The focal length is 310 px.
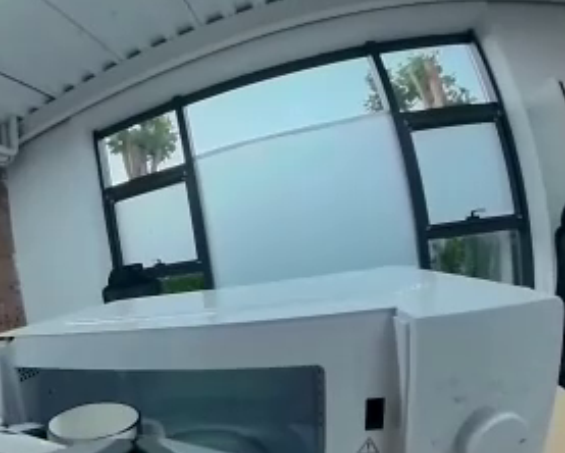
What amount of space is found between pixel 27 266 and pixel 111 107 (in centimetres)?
191.8

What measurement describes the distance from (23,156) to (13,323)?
1915 millimetres

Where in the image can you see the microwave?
[302,374]

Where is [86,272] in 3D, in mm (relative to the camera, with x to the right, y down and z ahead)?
(-1828, 390, 2517)

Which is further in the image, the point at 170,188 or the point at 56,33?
the point at 170,188

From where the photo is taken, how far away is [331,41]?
259.3 cm

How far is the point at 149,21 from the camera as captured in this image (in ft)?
6.931

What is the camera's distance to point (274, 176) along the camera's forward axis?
2650 mm

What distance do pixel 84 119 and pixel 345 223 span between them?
255.1cm

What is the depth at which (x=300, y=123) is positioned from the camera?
2678mm

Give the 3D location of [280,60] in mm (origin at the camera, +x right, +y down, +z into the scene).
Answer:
(60, -1378, 2646)

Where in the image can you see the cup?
[92, 427]

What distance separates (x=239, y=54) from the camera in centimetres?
258.5

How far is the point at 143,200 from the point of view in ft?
8.990

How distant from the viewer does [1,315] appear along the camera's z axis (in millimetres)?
2116

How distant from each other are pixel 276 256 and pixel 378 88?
158.2 cm

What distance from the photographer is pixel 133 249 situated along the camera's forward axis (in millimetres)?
2704

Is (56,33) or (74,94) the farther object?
(74,94)
